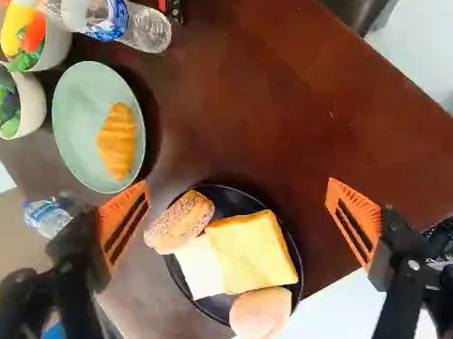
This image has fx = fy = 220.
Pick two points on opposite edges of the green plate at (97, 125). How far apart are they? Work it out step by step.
Actual size ≈ 25.4 cm
Edges: (88, 61), (108, 193)
Apparent size = √((108 − 88)² + (193 − 61)²) = 134 px
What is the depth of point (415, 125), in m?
0.251
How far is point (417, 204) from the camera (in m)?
0.263
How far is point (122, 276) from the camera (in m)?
0.502
